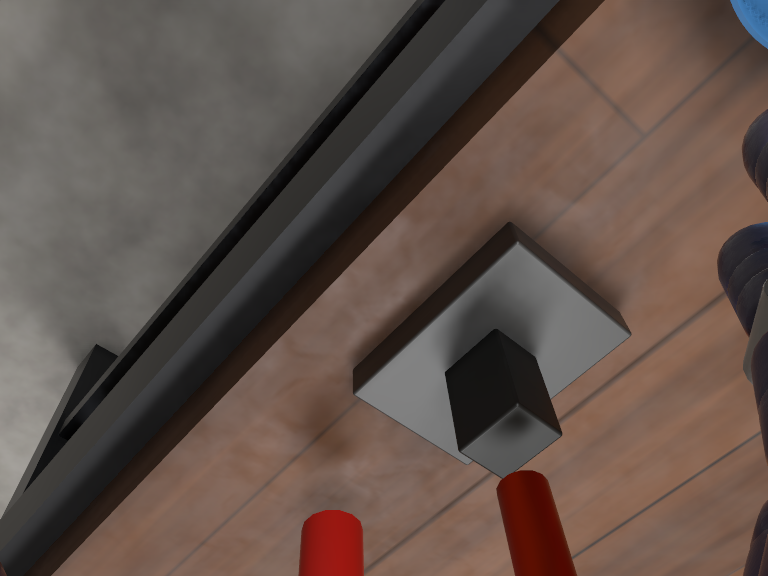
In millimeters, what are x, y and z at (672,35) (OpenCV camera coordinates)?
(142, -125, 353)

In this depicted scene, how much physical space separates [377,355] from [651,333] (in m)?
0.174

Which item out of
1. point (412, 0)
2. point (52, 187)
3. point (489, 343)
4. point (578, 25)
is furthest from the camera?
point (52, 187)

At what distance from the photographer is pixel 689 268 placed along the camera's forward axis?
428 millimetres

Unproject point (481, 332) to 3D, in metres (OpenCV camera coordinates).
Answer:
(0.057, 0.026, 0.416)

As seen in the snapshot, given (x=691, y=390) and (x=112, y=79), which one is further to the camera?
(x=112, y=79)

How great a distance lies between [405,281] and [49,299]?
120.2 centimetres

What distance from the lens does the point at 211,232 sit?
135.3 cm

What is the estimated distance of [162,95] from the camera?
1210 millimetres

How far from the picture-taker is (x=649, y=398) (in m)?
0.483

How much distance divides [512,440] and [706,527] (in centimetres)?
28.2

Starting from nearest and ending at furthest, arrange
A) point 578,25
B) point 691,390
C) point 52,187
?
1. point 578,25
2. point 691,390
3. point 52,187

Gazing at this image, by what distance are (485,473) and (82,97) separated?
1010 millimetres

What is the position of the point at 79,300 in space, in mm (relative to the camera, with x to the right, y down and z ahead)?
(-605, 25, 1422)

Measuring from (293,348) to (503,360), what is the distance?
0.135 meters

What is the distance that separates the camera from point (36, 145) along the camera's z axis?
1.247m

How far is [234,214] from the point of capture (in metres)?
1.335

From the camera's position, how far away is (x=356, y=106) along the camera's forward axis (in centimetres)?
49.4

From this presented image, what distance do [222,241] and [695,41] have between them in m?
0.819

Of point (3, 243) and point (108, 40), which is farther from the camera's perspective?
point (3, 243)

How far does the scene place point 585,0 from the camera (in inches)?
14.24

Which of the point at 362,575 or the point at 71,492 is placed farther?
the point at 71,492

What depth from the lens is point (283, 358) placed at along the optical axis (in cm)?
45.1
